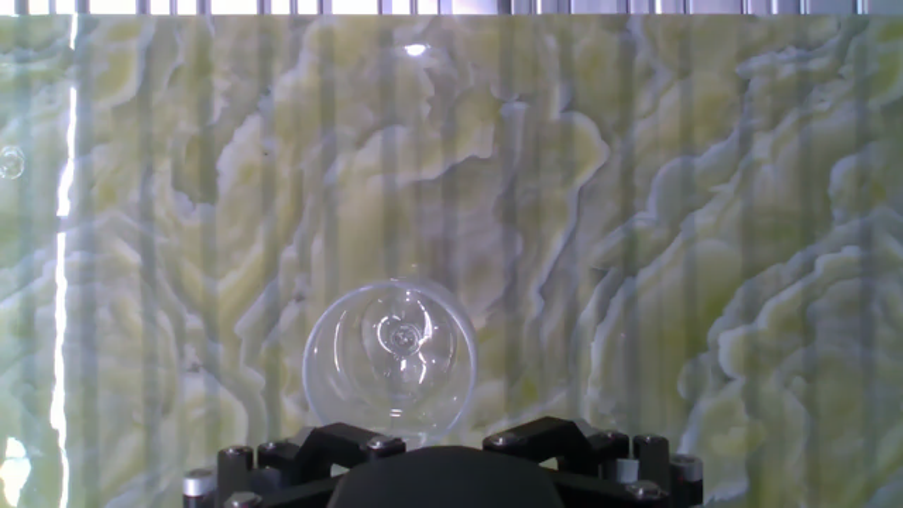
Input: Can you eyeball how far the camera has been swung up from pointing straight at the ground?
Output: approximately 1°
